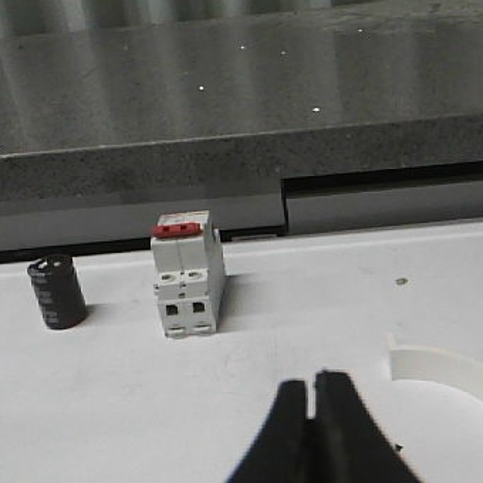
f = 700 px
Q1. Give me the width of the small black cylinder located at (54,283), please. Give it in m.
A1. 0.028 meters

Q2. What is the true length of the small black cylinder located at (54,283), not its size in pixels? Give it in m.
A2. 0.052 meters

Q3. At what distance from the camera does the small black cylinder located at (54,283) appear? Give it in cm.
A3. 47.8 centimeters

